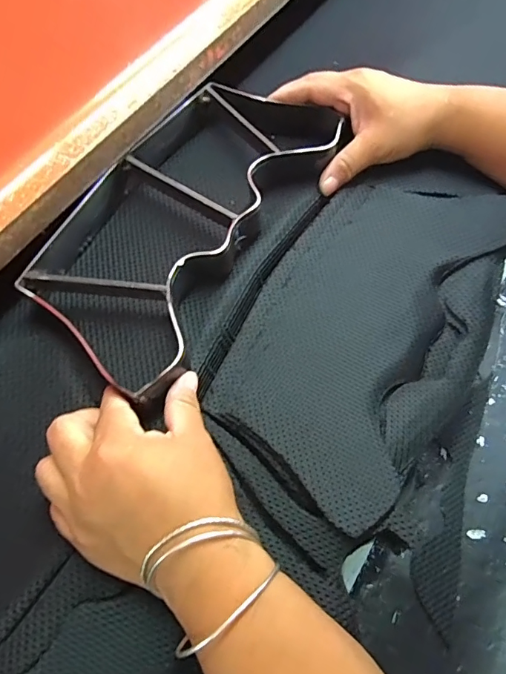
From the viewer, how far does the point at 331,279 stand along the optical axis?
1.160 feet

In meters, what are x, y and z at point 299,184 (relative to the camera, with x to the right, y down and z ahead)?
(0.043, -0.131, 0.394)

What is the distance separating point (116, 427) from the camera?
9.94 inches

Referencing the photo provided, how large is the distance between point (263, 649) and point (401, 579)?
14.8cm

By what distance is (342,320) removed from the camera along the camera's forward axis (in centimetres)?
33.4

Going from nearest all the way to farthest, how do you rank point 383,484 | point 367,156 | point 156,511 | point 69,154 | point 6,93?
1. point 156,511
2. point 383,484
3. point 6,93
4. point 69,154
5. point 367,156

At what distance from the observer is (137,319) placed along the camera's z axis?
13.57 inches

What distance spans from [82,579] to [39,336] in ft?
0.555

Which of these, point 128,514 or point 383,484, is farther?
point 383,484

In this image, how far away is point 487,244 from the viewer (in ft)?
1.118

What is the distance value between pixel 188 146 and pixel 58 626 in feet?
1.257

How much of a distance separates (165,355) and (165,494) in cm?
12.2

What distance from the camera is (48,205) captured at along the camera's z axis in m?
0.331

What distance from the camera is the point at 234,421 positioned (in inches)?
11.97

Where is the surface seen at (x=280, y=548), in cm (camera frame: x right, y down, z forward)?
(1.7, 13.1, 26.1)

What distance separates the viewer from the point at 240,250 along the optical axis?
1.204ft

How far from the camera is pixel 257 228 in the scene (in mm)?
377

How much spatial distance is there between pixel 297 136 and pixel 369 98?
0.259ft

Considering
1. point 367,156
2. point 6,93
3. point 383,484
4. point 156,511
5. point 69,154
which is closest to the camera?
point 156,511

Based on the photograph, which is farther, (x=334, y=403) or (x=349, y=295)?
(x=349, y=295)

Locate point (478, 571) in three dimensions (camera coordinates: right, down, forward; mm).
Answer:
(166, 173, 294)

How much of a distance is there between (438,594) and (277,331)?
22.5cm

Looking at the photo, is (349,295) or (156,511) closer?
(156,511)
